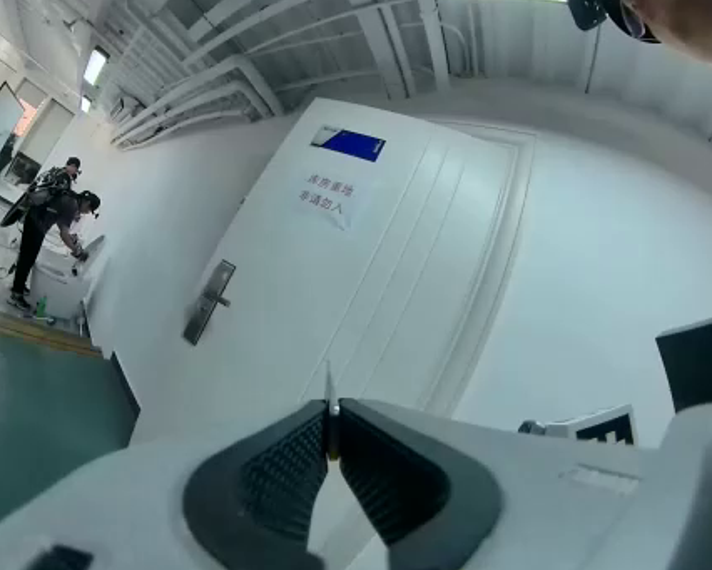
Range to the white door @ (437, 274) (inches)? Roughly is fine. 31 in
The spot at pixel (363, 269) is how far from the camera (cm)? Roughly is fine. 82 cm
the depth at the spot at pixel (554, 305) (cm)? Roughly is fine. 73 cm
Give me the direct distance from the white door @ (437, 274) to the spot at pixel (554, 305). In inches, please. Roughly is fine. 16 in
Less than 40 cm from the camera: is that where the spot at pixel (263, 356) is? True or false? false
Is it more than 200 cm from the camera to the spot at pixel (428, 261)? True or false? false
